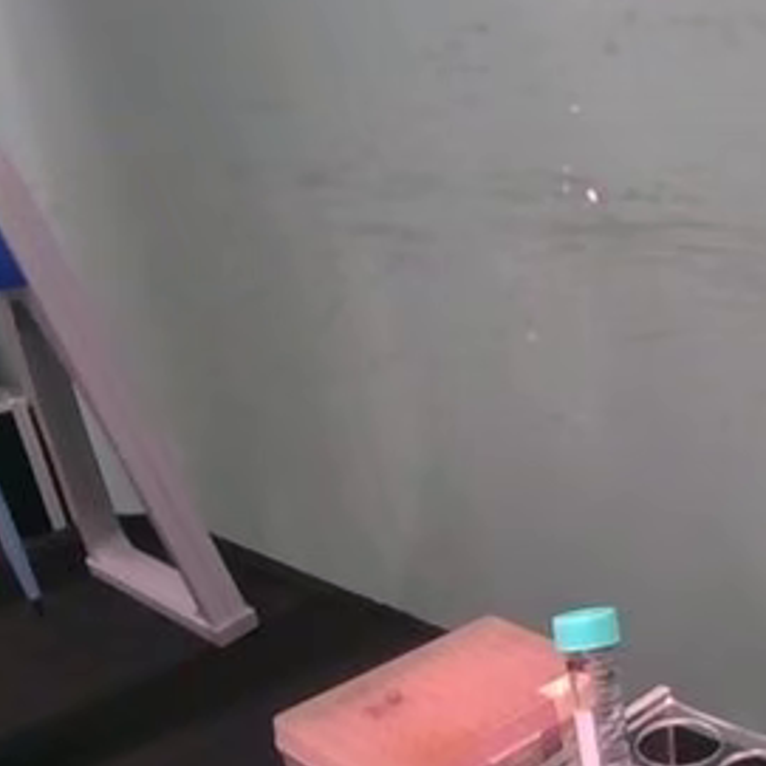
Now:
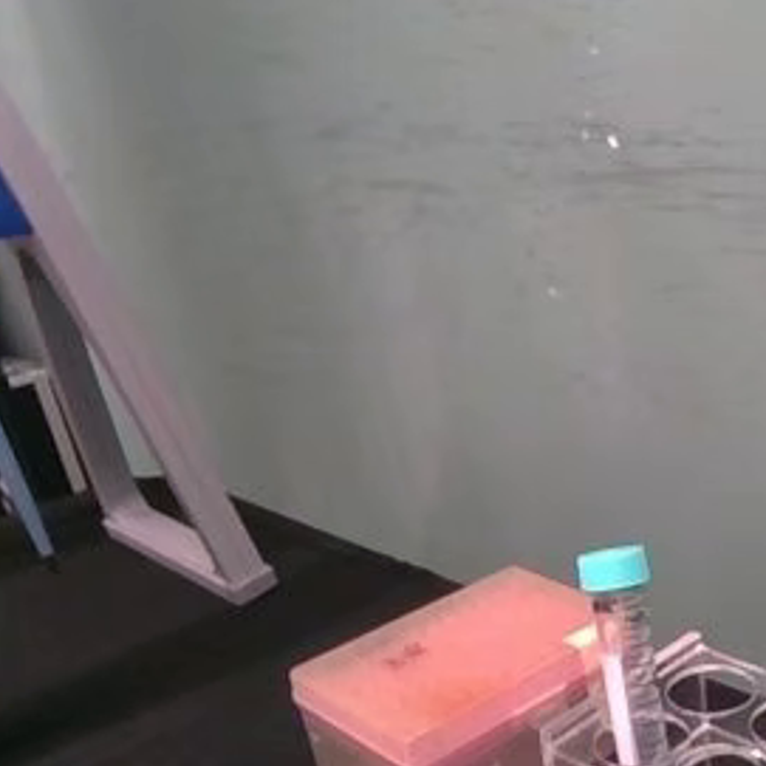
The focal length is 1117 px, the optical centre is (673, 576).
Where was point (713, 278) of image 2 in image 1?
[688, 329]
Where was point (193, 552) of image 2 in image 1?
[176, 593]
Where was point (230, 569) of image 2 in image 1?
[212, 610]
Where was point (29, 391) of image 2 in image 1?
[8, 418]
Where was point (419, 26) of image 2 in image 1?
[405, 79]
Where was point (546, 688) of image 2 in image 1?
[522, 737]
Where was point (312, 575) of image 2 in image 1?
[293, 617]
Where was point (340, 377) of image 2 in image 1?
[321, 413]
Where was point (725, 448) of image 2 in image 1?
[698, 492]
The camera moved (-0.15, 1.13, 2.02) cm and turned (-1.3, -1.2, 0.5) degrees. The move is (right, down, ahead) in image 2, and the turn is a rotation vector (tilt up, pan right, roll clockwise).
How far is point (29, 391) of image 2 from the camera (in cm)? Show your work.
In image 1: (8, 418)
Lens distortion: too large to triangulate
Depth by eye ≈ 152.8 cm
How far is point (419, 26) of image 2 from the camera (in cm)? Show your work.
In image 1: (405, 79)
Lens distortion: small
Without the rotation = (405, 79) rotated by (1.3, 1.2, -0.5) degrees = (423, 53)
Parallax in y = 53 − 26 = 27 px
Pixels from centre = 53 − 576 = -523 px
Depth = (focal length × move down − pixels from centre × move ahead) ÷ parallax = (1117 × 1.13 − (-523) × 2.02) ÷ 27 = (1262.21 − (-1056.46)) ÷ 27 = 2318.67 ÷ 27 = 85.9 cm
